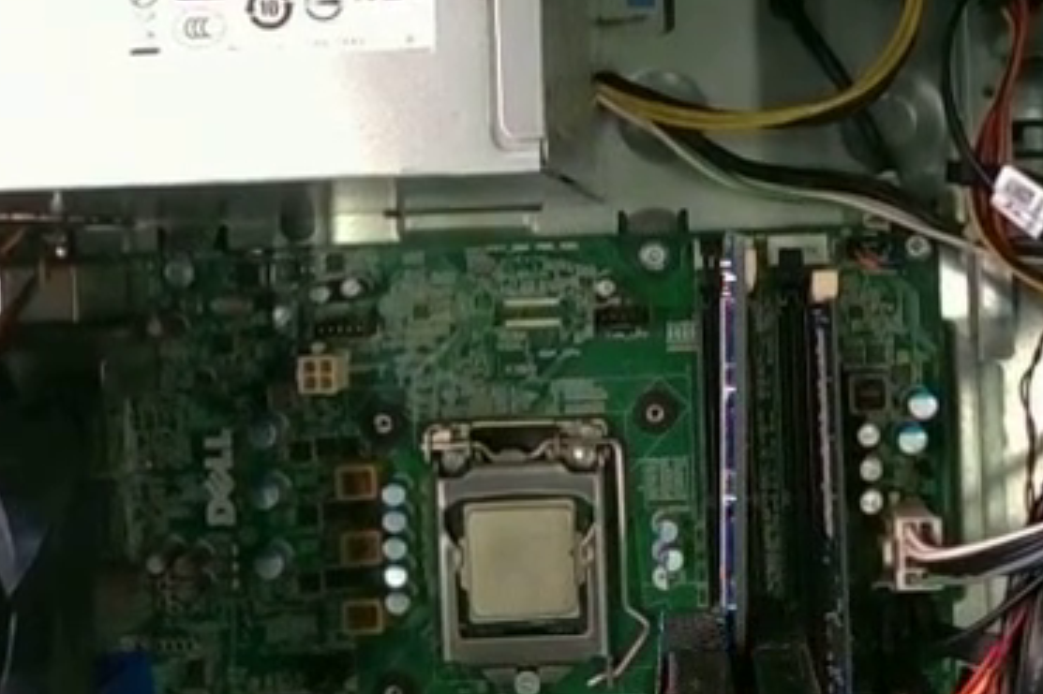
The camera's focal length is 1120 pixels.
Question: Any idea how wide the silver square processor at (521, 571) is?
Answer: 3.0 centimeters

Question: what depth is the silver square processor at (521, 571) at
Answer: 30.0 centimeters

